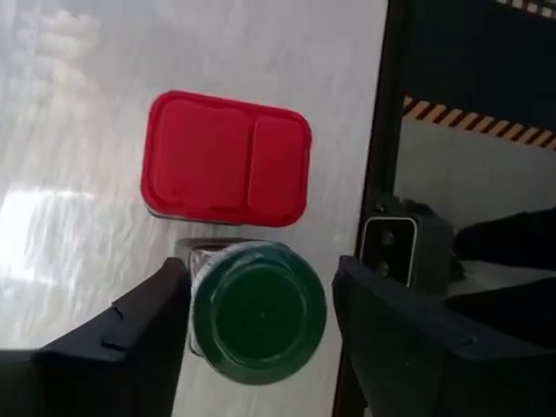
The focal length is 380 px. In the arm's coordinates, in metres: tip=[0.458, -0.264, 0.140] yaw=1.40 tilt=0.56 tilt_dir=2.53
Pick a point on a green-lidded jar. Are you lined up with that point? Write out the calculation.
Green-lidded jar: at (260, 295)
Spot straight below the gripper: (259, 277)
Error right in the picture ≈ 0.000 m
Error up in the picture ≈ -0.005 m
Picture right, in the arm's axes = (cos(yaw), sin(yaw)) = (cos(1.40), sin(1.40)) = (0.170, 0.985)
Picture up, in the arm's axes = (-sin(yaw), cos(yaw)) = (-0.985, 0.170)
Move = error right * picture right + error up * picture up = 0.000 * (0.170, 0.985) + (-0.005) * (-0.985, 0.170) = (0.005, -0.001) m
New position = tip + move = (0.458, -0.264) + (0.005, -0.001) = (0.463, -0.265) m
Distance to move = sqrt(0.005^2 + (-0.001)^2) = 0.005 m
Lined up (within 0.02 m)? 0.005 < 0.02, so yes
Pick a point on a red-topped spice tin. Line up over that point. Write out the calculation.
Red-topped spice tin: at (226, 162)
Spot straight below the gripper: (259, 277)
Error right in the picture ≈ -0.005 m
Error up in the picture ≈ 0.041 m
Picture right, in the arm's axes = (cos(yaw), sin(yaw)) = (cos(1.40), sin(1.40)) = (0.170, 0.985)
Picture up, in the arm's axes = (-sin(yaw), cos(yaw)) = (-0.985, 0.170)
Move = error right * picture right + error up * picture up = -0.005 * (0.170, 0.985) + 0.041 * (-0.985, 0.170) = (-0.041, 0.002) m
New position = tip + move = (0.458, -0.264) + (-0.041, 0.002) = (0.417, -0.262) m
Distance to move = sqrt((-0.041)^2 + 0.002^2) = 0.041 m
Lined up before moving (within 0.02 m)? 0.041 >= 0.02, so no
